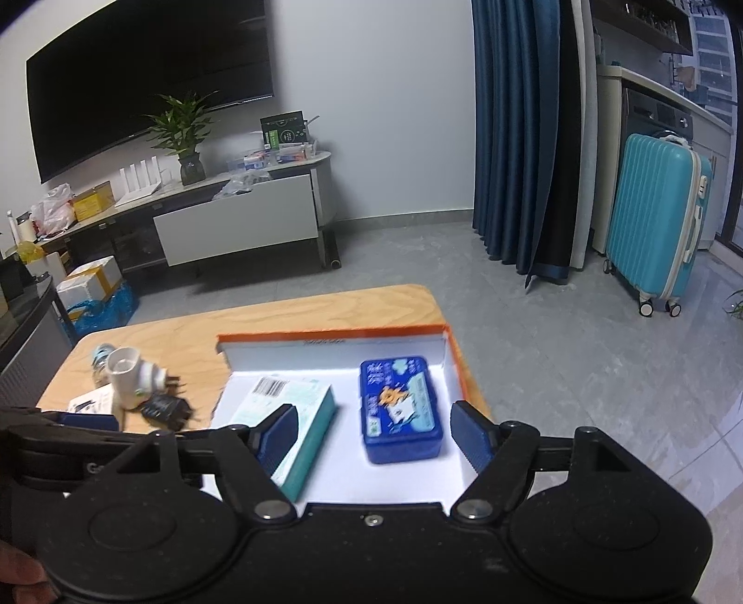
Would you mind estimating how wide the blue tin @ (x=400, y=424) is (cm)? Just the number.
6
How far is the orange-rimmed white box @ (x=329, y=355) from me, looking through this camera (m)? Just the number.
0.32
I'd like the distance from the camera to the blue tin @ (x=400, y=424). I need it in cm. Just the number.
24
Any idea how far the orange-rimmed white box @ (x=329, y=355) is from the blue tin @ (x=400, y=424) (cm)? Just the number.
11
